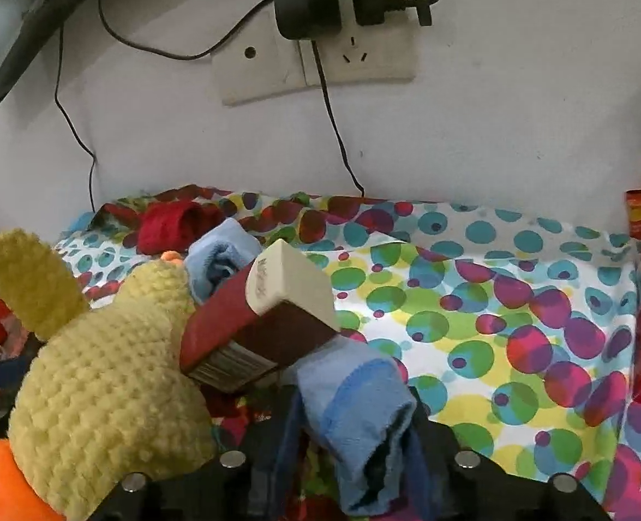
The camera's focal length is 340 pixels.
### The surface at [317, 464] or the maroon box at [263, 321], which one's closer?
the maroon box at [263, 321]

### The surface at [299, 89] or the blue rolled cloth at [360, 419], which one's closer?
the blue rolled cloth at [360, 419]

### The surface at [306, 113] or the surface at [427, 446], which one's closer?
the surface at [427, 446]

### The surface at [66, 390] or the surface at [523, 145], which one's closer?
the surface at [66, 390]

